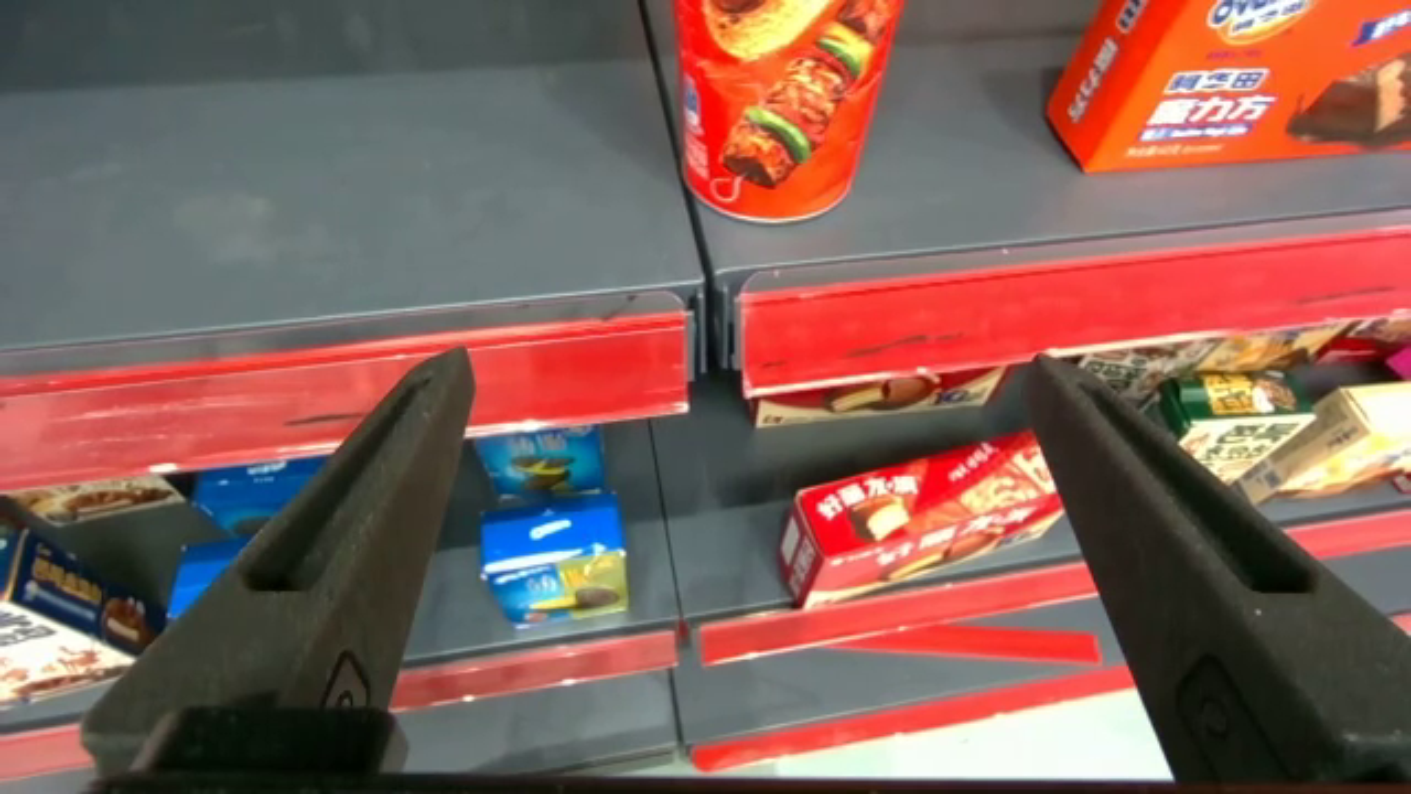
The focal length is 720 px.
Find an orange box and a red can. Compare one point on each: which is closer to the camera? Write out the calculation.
Orange box: pixel (1207, 80), depth ≈ 25.3 cm
Red can: pixel (781, 56), depth ≈ 21.1 cm
Depths: 21.1 < 25.3
Closer to the camera: red can
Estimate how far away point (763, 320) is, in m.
0.252
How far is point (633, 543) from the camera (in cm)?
62.9
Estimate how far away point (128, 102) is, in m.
0.292
